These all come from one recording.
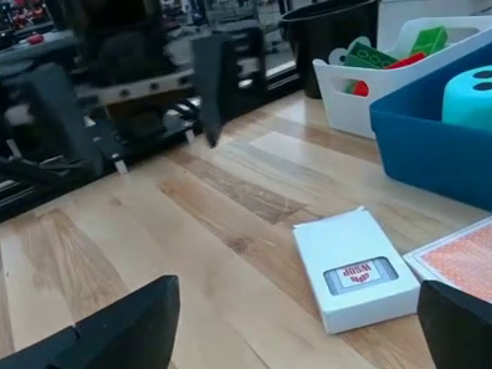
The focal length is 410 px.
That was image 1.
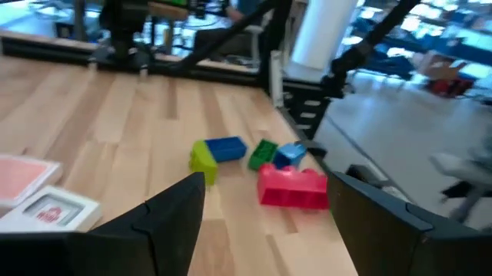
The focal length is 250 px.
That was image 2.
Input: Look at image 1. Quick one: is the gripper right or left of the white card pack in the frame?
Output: Left
